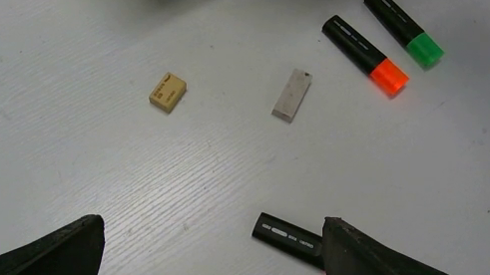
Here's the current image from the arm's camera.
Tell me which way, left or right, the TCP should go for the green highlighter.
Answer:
Right
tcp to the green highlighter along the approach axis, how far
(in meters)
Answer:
0.323 m
